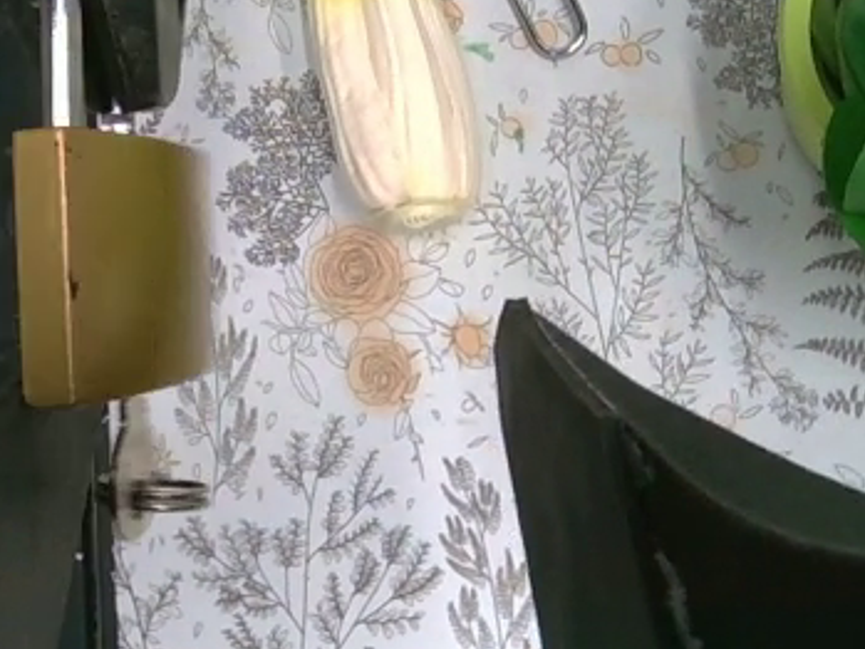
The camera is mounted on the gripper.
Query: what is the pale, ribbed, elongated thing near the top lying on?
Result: it's lying on a white surface printed with flowers and leafy plants.
Query: I need to line up with the flowered cloth at [645, 234]. How far sideways in centimeters?
Result: right: 13.5 cm
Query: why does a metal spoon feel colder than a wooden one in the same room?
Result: metal conducts heat away from your hand faster than wood does.
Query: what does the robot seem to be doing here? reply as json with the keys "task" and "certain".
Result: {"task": "handling a brass-coloured block that looks like a padlock", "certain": false}
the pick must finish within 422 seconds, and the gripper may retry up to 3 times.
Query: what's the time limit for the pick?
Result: 422 seconds
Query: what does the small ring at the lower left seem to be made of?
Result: it seems to be made of shiny metal.
